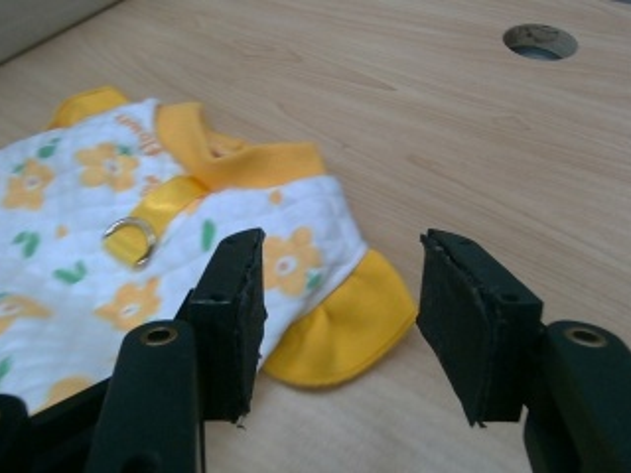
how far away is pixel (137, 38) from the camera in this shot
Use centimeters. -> 33.0
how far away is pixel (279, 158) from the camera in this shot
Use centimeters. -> 20.2
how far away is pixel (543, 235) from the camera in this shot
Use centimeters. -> 20.1
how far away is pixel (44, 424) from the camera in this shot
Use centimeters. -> 5.8
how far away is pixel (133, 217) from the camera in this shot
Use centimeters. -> 19.5
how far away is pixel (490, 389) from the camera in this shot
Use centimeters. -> 7.3
